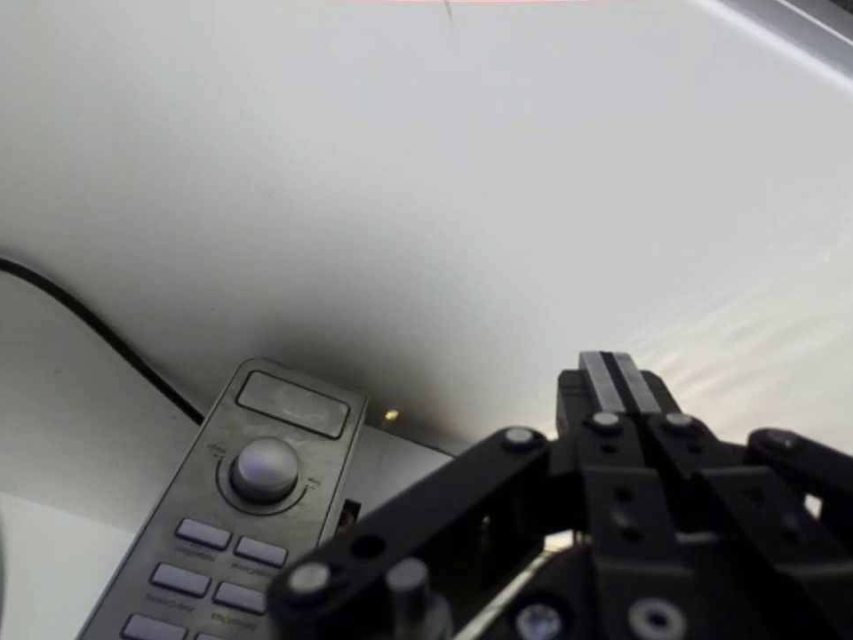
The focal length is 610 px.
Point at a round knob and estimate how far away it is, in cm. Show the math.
Pixel: (266, 470)
Endpoints: (228, 472), (298, 472)
Span in the image = 298 - 228 = 70 px
Real span ~ 3.3 cm
Distance from the camera = focal length * real span / span in the image = 610 * 3.3 / 70 = 28.8 cm
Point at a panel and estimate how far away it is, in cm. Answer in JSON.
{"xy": [193, 497], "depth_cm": 29.0}
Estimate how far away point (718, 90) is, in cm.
25.4
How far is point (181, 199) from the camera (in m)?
0.314
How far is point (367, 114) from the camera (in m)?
0.275
